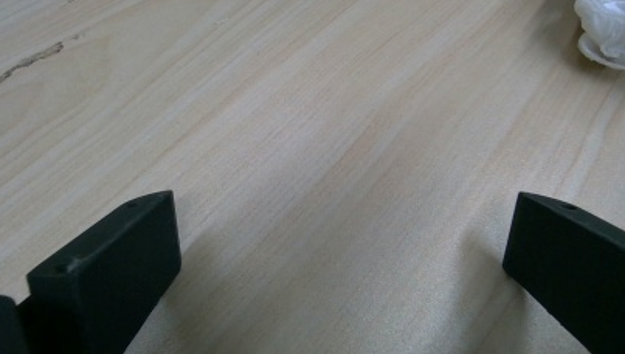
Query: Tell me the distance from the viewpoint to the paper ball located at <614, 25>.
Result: ~11.6 centimeters
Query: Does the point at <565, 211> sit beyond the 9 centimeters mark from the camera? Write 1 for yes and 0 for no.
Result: 0
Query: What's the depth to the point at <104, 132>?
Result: ~12.1 centimeters
